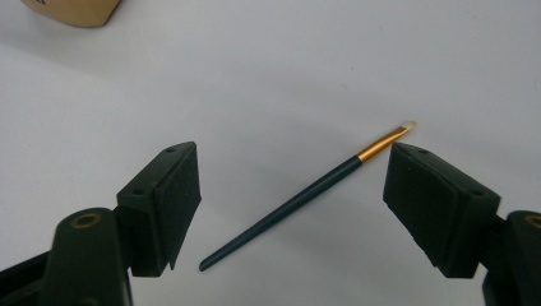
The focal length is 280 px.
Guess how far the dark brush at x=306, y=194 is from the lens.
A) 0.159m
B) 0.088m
A) 0.159m
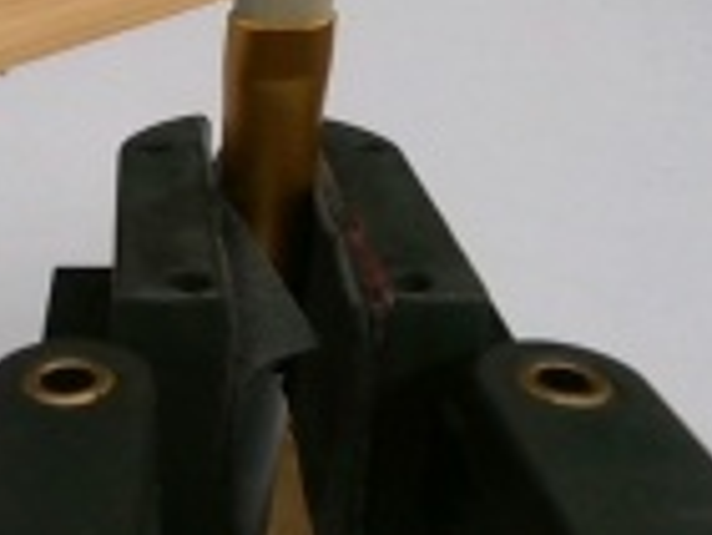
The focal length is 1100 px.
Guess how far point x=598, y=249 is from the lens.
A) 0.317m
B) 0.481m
A) 0.317m
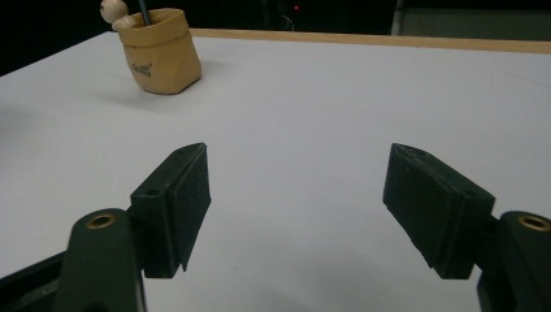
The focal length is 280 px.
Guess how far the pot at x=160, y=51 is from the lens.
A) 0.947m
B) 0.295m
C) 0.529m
B) 0.295m
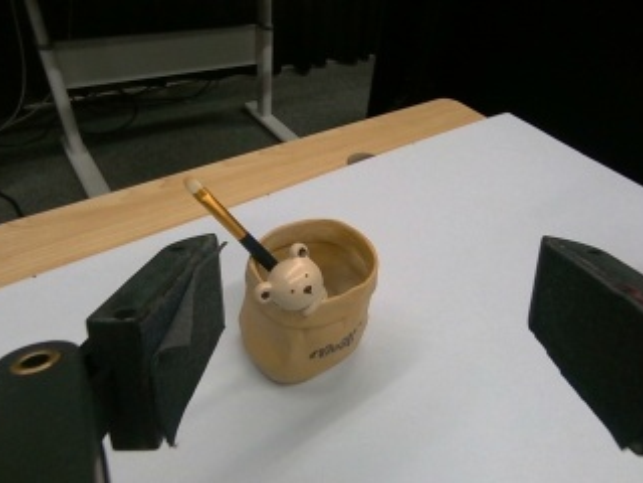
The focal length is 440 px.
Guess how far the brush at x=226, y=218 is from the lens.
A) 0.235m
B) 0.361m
A) 0.235m
